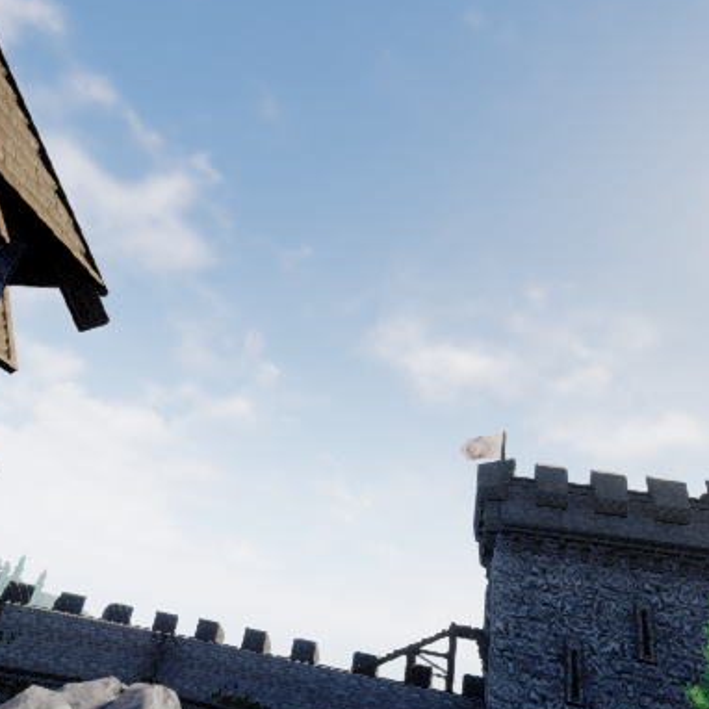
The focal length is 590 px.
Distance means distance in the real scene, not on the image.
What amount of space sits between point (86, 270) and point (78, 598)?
34346 millimetres

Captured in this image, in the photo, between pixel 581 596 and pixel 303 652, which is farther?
pixel 303 652

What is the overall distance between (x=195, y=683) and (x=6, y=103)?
32.0 m

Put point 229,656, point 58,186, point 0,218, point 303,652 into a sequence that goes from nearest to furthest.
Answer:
point 0,218 → point 58,186 → point 229,656 → point 303,652

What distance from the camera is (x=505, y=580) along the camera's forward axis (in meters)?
28.2

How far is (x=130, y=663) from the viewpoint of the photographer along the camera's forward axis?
3094 centimetres

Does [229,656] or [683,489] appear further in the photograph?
[229,656]

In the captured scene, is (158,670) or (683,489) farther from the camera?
(158,670)

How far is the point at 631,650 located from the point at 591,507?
5825mm

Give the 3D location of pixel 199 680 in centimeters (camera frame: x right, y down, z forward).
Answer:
(-796, 1636, 3099)

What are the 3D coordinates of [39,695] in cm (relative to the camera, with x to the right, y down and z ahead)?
(-297, 317, 568)

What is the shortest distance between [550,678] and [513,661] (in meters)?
1.54

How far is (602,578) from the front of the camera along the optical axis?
27.7m

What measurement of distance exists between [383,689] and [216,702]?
836 cm

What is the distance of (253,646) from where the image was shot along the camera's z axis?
35.4m

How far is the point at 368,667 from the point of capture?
31138mm

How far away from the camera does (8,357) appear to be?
886cm

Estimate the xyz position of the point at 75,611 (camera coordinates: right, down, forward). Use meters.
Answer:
(-15.82, 14.31, 33.82)

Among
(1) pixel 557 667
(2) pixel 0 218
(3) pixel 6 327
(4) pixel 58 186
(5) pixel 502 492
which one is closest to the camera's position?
(2) pixel 0 218

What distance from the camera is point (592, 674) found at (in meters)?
26.1

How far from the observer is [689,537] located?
2752cm

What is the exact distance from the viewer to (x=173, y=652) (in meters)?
31.8

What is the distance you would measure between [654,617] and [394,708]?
12.5 metres
